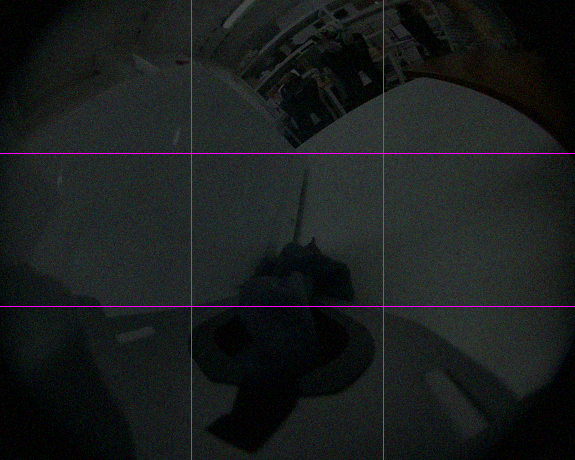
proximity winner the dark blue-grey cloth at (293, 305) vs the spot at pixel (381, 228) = dark blue-grey cloth at (293, 305)
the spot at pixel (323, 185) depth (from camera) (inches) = 8.6
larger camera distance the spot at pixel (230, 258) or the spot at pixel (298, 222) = spot at pixel (298, 222)
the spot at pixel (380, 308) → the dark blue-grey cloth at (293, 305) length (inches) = 3.9
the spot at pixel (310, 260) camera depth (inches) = 4.2
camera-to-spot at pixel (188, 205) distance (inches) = 4.7
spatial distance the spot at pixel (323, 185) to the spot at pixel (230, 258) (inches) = 7.1
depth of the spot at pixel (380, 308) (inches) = 4.0
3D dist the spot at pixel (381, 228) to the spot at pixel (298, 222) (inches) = 4.9
